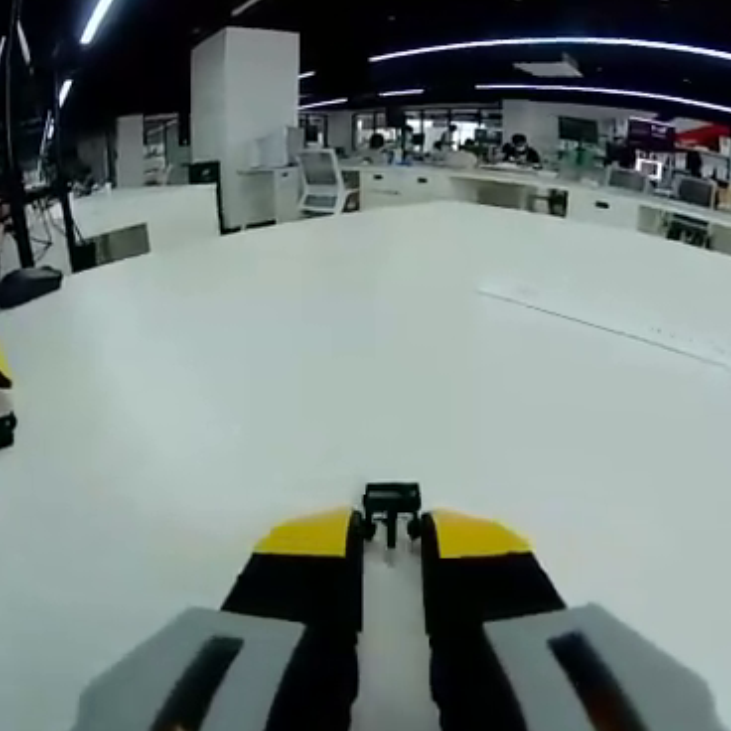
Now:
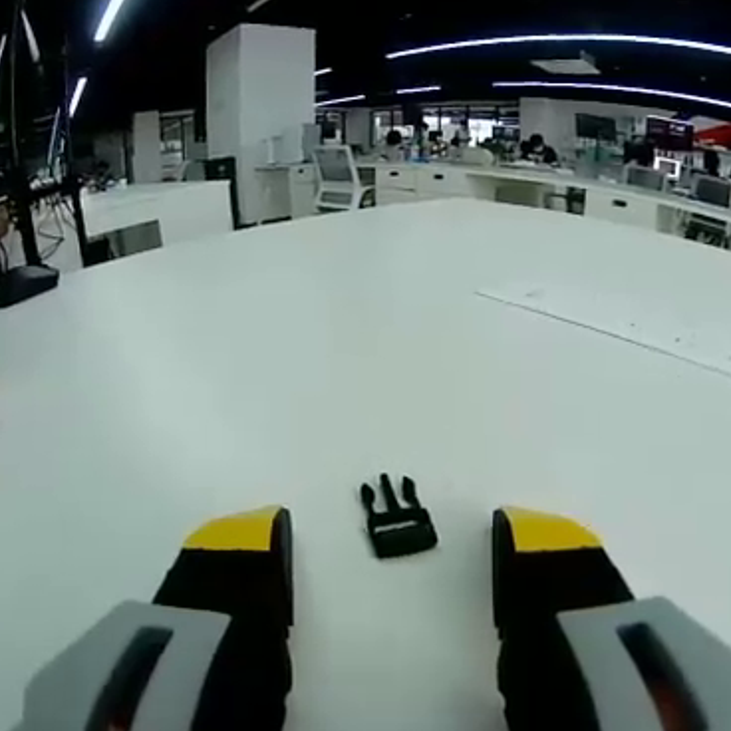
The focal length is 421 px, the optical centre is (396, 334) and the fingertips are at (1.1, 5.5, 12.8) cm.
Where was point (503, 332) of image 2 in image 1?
[495, 326]
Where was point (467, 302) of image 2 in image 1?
[456, 303]
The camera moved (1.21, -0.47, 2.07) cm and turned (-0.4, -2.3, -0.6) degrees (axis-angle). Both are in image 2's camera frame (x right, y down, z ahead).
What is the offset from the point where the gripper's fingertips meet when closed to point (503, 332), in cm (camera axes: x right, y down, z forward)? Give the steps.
In image 1: (495, 326)
Lens distortion: small
Without the rotation = (495, 326) rotated by (0.4, 2.3, 0.6) degrees = (513, 324)
Shift in x = 513 - 503 = 10 px
Pixels from centre = 513 - 396 = 117 px
Depth = (focal length * move right - pixels from centre * move ahead) / shift = (421 * 1.21 - 117 * 2.07) / 10 = (509.41 - 242.19) / 10 = 267.22 / 10 = 26.7 cm
Right of the camera ≈ 7.0 cm
Down from the camera ≈ -0.1 cm
Offset = (right, down, depth) - fingertips = (7.0, -0.1, 26.7) - (1.1, 5.5, 12.8) = (5.9, -5.6, 13.9) cm
Between the fingers? no
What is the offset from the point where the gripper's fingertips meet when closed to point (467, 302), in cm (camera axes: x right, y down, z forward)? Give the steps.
In image 1: (456, 303)
Lens distortion: small
Without the rotation = (456, 303) rotated by (0.4, 2.3, 0.6) degrees = (474, 301)
Shift in x = 474 - 467 = 7 px, too small to triangulate
Estimated depth ≈ 30.9 cm
Right of the camera = (x - centre x) * depth / focal length = (467 - 396) * 30.9 / 421 = 5.2 cm
Down from the camera = (y - centre y) * depth / focal length = (302 - 334) * 30.9 / 421 = -2.3 cm
Offset = (right, down, depth) - fingertips = (5.2, -2.3, 30.9) - (1.1, 5.5, 12.8) = (4.1, -7.8, 18.1) cm
Between the fingers? no
